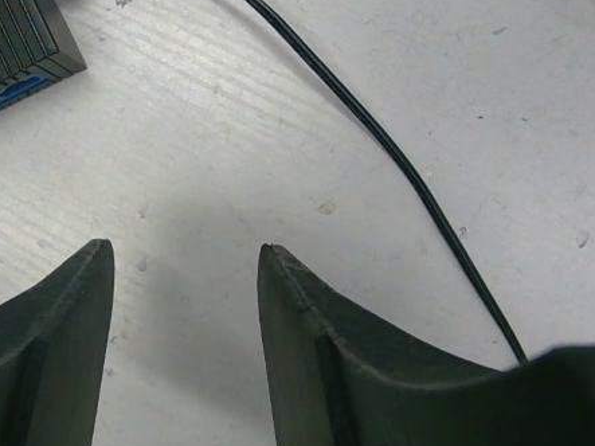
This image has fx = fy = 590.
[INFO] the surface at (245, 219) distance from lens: 18.8 centimetres.
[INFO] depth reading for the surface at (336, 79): 17.5 centimetres.
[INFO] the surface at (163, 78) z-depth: 18.1 centimetres.
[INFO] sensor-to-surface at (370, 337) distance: 9.0 centimetres.
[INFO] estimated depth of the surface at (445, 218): 19.5 centimetres.
